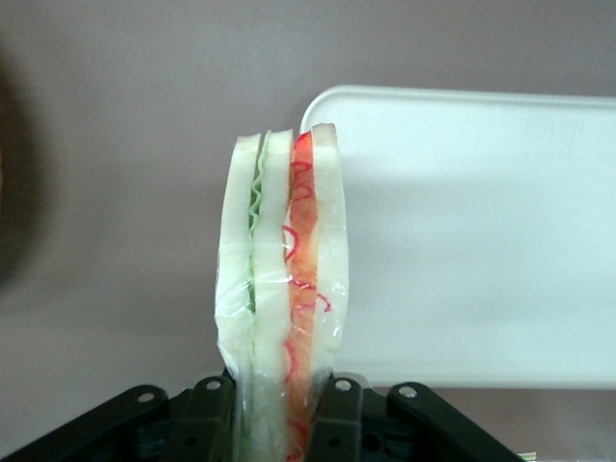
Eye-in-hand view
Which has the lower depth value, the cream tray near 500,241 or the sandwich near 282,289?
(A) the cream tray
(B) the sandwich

B

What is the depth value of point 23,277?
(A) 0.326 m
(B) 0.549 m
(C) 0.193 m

A

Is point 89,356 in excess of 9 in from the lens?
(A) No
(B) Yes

B

